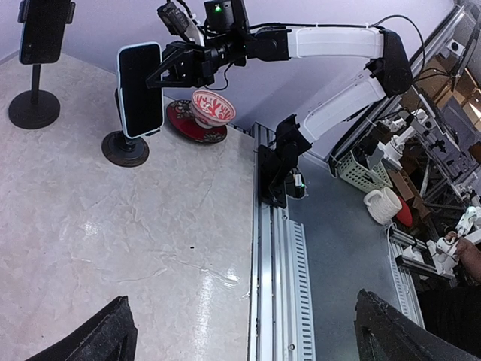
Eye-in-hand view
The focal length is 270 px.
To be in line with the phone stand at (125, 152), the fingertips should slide 0.212 m left.
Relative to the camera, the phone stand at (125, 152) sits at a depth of 0.457 m.
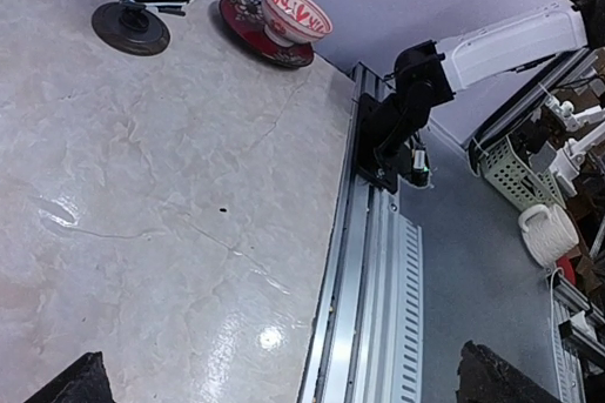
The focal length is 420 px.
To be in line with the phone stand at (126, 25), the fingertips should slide 0.166 m left.
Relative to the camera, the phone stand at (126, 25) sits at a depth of 0.412 m.
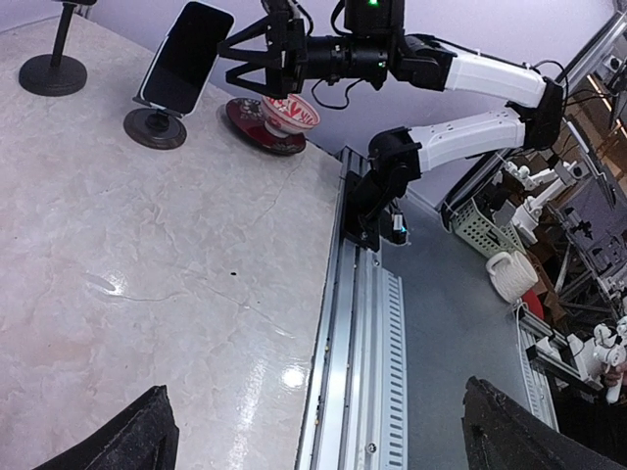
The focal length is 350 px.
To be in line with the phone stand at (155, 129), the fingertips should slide 0.213 m left.
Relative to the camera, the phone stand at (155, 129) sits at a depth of 0.418 m.
